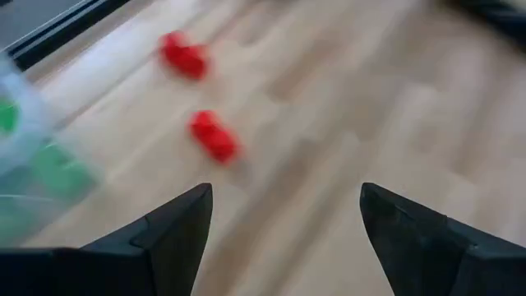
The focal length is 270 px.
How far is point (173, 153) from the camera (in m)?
0.321
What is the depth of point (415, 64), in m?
0.433
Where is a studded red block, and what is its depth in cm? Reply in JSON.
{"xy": [183, 56], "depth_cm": 33.3}
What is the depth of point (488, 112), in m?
0.418
